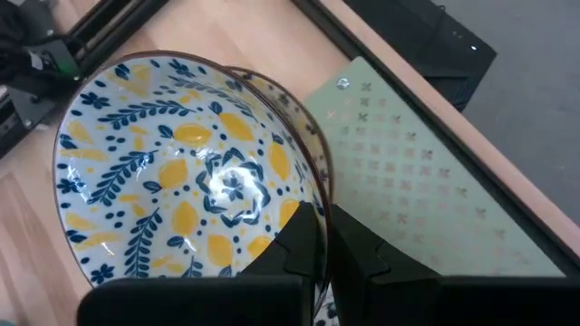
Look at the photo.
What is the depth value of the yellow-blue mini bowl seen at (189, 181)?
5.9 inches

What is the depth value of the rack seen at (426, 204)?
7.4 inches

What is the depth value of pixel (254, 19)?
15.8 inches

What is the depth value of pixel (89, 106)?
5.0 inches

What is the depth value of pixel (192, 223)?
5.9 inches

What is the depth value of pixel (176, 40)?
17.0 inches

